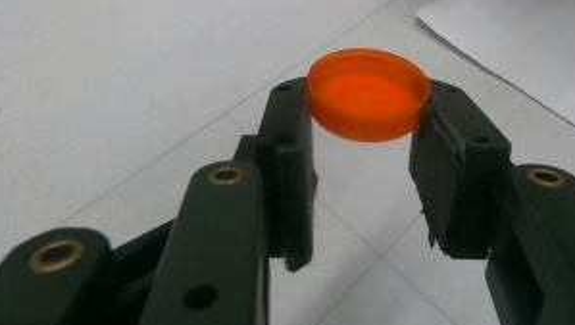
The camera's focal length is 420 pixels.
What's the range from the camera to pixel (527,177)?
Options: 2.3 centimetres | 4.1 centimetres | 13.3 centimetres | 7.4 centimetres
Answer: 7.4 centimetres
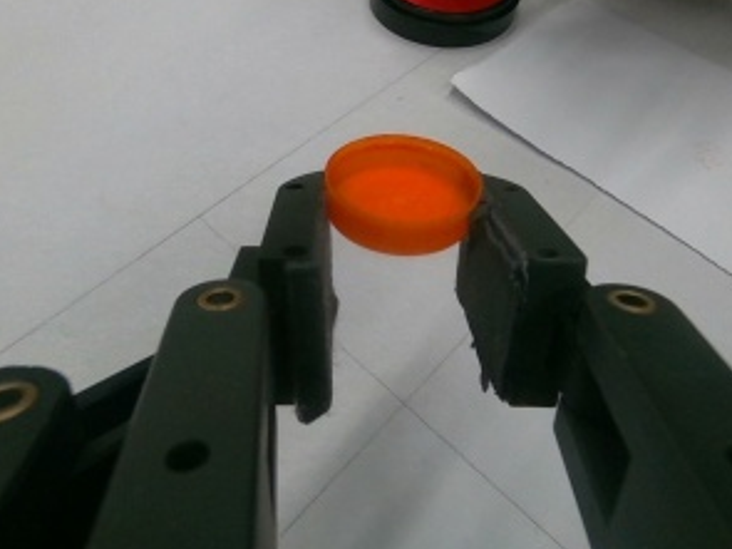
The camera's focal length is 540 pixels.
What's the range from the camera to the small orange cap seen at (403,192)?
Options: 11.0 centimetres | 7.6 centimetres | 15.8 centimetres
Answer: 11.0 centimetres
